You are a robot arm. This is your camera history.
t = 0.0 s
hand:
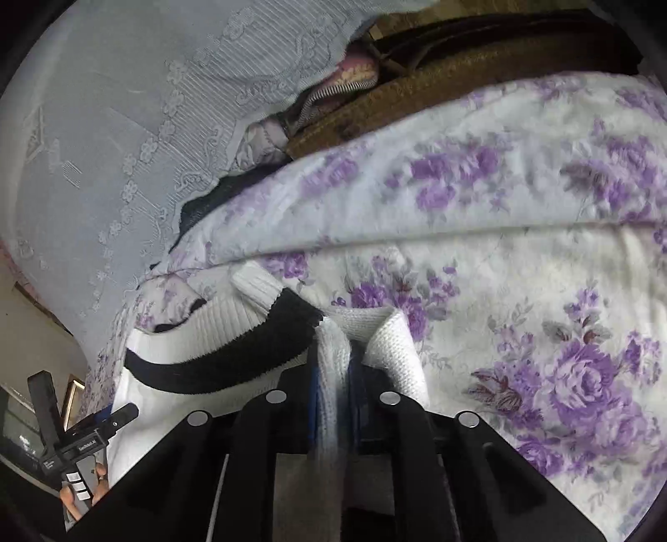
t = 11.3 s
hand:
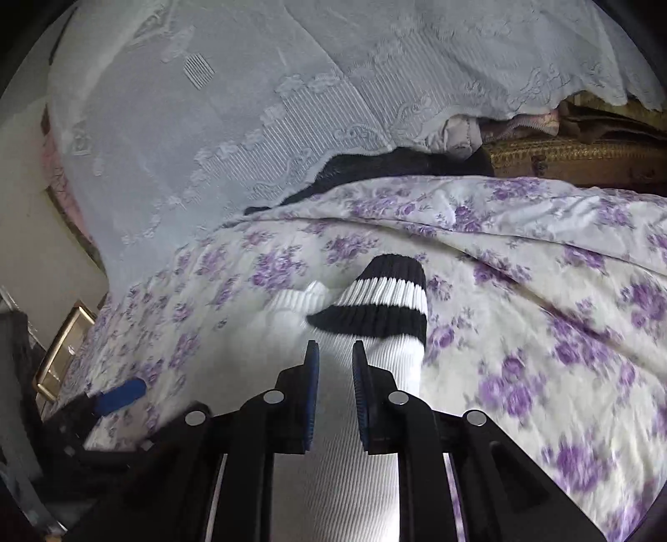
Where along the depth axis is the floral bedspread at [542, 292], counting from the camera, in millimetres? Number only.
144
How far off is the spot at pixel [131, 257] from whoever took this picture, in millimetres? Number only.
611
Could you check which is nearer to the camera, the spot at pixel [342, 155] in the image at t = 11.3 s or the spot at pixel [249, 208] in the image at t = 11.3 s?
spot at pixel [342, 155] in the image at t = 11.3 s
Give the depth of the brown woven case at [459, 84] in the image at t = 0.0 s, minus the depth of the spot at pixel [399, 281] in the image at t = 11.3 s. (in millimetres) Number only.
42
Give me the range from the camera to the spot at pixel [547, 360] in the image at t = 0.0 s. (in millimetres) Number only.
54
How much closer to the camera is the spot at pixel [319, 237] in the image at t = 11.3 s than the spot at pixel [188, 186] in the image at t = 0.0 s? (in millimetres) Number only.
76
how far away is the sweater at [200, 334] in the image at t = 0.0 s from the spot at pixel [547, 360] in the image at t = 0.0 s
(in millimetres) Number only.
188
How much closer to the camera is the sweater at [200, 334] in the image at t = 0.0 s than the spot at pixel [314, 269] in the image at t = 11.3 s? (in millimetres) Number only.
126
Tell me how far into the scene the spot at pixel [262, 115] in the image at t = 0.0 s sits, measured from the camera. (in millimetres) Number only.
293
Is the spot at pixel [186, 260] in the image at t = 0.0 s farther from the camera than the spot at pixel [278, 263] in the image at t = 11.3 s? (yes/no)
no
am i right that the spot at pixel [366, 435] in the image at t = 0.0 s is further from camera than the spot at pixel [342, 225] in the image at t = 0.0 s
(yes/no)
no
